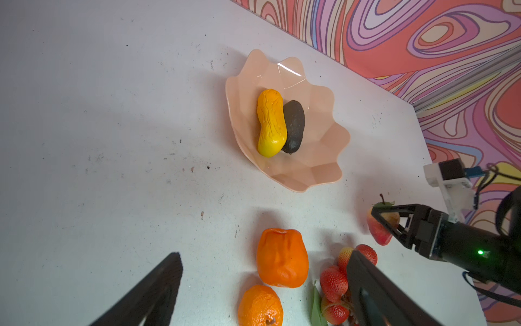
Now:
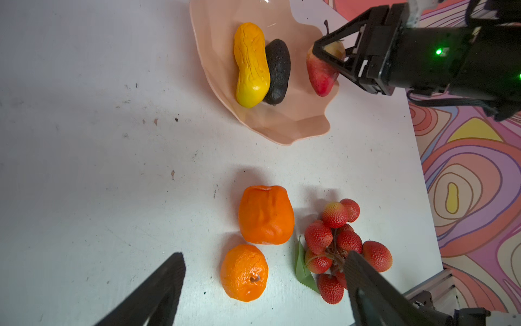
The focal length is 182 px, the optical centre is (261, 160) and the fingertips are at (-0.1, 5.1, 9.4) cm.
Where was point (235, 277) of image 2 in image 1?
[252, 318]
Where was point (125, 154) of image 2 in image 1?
[167, 196]
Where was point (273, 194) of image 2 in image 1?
[288, 238]
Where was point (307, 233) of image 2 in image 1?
[322, 278]
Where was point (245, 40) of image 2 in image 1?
[266, 103]
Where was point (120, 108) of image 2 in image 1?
[167, 159]
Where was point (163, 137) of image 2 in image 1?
[197, 182]
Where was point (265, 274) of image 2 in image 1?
[280, 318]
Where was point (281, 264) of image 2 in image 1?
[296, 310]
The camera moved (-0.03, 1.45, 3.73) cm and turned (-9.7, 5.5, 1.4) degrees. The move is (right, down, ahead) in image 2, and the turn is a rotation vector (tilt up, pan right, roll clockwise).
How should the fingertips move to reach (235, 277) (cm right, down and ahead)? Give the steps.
In image 1: (252, 318)
Lens distortion: small
With the camera's turn undone = (252, 318) rotated by (9.7, -5.5, -1.4) degrees = (240, 272)
Shift in x = 240 - 235 = 5 px, too small to triangulate
Depth by eye ≈ 19.9 cm
Right of the camera ≈ -2.8 cm
Down from the camera ≈ 11.9 cm
Offset = (right, down, depth) - fingertips = (-2.8, 11.9, 19.9) - (-0.1, 5.1, 9.4) = (-2.7, 6.8, 10.5) cm
Would closing now pinch that exact spot? no
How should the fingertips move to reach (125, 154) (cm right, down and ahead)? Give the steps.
In image 1: (167, 196)
Lens distortion: small
With the camera's turn undone = (167, 196) rotated by (9.7, -5.5, -1.4) degrees = (146, 168)
Shift in x = 146 - 125 = 21 px
Pixels from centre = 146 - 261 = -115 px
Depth = (focal length · move right - pixels from centre · move ahead) / shift = (182 · (-0.03) - (-115) · 3.73) / 21 = (-5.46 - (-428.95)) / 21 = 423.49 / 21 = 20.2 cm
Right of the camera = (x - centre x) · depth / focal length = (125 - 261) · 20.2 / 182 = -15.1 cm
Down from the camera = (y - centre y) · depth / focal length = (154 - 160) · 20.2 / 182 = -0.7 cm
Offset = (right, down, depth) - fingertips = (-15.1, -0.7, 20.2) - (-0.1, 5.1, 9.4) = (-15.0, -5.8, 10.8) cm
Would closing now pinch that exact spot? no
